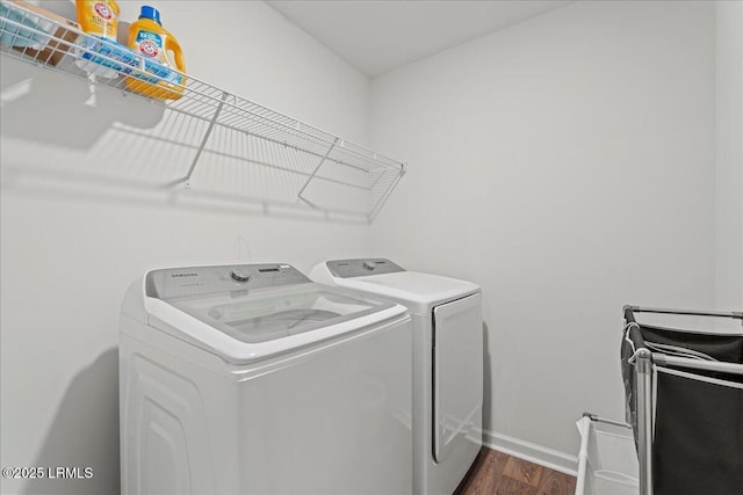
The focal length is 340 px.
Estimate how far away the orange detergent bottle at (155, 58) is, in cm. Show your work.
Endpoints: (155, 7), (151, 98)
Actual span ≈ 34.4 cm
Span in the image = √((155 - 151)² + (98 - 7)²) = 91 px
Depth = focal length × actual span / span in the image = 340 × 34.4 / 91 = 128.5 cm
